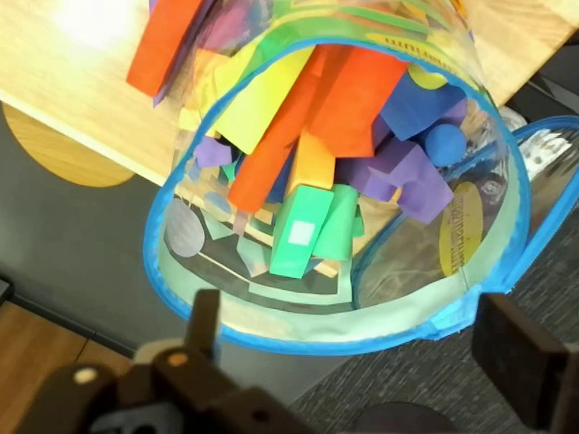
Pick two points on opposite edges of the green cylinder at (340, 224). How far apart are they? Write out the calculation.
Actual span ≈ 8.1 cm
Endpoints: (329, 260), (352, 188)
Apparent span = √((352 - 329)² + (260 - 188)²) = 76 px
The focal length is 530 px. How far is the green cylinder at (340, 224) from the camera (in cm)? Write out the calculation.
Depth = focal length · actual span / apparent span = 530 · 8.1 / 76 = 56.5 cm
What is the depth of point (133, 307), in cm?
262.0
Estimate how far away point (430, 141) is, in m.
0.48
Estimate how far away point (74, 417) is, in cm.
9.6
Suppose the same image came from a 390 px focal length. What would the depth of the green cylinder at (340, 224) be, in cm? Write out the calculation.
Depth = focal length · actual span / apparent span = 390 · 8.1 / 76 = 41.6 cm
